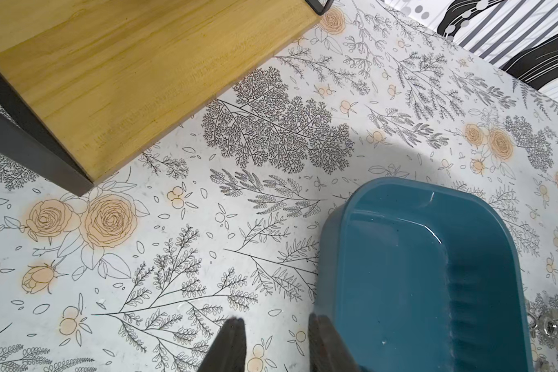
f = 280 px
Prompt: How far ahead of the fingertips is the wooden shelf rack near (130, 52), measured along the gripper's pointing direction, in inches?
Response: 7.7 inches

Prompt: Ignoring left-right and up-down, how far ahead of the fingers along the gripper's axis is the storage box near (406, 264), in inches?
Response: 5.4 inches

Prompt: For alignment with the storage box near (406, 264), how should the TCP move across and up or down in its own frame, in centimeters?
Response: 12.9 centimeters to the right; 10.7 centimeters down

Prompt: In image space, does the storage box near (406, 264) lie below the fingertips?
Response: no

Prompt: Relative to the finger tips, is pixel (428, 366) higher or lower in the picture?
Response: lower

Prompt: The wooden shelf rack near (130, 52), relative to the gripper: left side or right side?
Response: left

